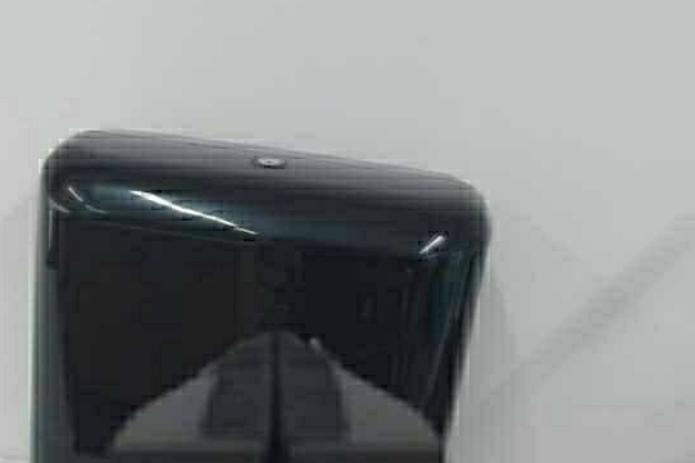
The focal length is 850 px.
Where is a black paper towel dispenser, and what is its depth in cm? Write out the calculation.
Position in the image: (260, 278)
Endpoints: (33, 366), (456, 388)
Size in the image = √((456 − 33)² + (388 − 366)²) = 424 px
Physical size ≈ 28.6 cm
Depth = focal length × physical size / size in the image = 850 × 28.6 / 424 = 57.3 cm
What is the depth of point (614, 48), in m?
0.628
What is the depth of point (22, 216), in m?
0.701
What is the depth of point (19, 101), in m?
0.674
